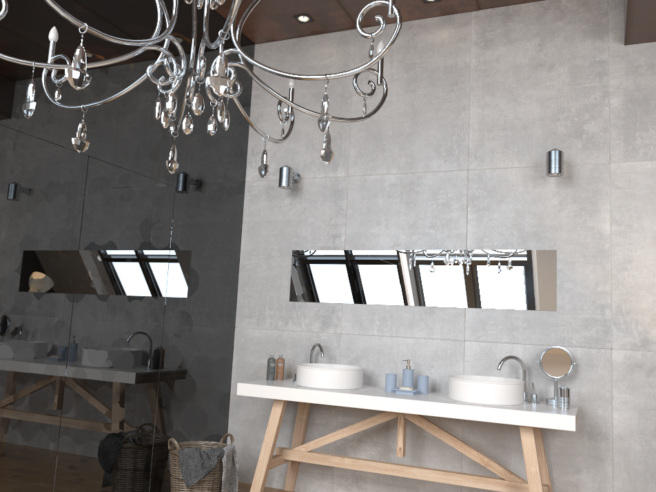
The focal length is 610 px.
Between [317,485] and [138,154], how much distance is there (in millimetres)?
2493

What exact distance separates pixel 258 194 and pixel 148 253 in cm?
120

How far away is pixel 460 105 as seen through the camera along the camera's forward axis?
4.16 metres

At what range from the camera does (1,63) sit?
9.29 feet

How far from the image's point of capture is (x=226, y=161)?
4.54m

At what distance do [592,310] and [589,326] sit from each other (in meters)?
0.10

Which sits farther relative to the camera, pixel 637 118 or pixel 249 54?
pixel 249 54

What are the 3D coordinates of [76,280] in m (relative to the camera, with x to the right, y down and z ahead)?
(-1.32, 0.18, 3.23)

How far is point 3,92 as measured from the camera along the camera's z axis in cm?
284

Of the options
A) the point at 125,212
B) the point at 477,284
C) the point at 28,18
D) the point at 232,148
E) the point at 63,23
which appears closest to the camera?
the point at 28,18

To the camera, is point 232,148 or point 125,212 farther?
point 232,148

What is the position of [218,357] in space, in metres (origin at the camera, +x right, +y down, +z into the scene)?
(-0.79, 0.81, 4.44)

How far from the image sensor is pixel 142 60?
3.71 metres

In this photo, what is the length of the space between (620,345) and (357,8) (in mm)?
2795

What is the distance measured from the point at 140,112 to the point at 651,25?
3.08m

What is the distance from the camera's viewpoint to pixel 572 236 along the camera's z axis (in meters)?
3.76

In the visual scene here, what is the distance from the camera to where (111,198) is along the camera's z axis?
3.46 meters

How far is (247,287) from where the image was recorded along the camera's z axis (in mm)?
4640

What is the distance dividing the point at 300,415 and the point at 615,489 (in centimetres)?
199

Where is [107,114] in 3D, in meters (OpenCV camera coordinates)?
(-1.24, -0.74, 3.44)

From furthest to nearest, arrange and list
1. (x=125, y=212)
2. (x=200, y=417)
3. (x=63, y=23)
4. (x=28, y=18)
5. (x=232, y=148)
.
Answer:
1. (x=232, y=148)
2. (x=200, y=417)
3. (x=125, y=212)
4. (x=63, y=23)
5. (x=28, y=18)

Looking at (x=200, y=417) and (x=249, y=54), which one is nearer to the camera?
(x=200, y=417)

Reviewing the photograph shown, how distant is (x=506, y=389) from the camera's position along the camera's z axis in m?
3.40
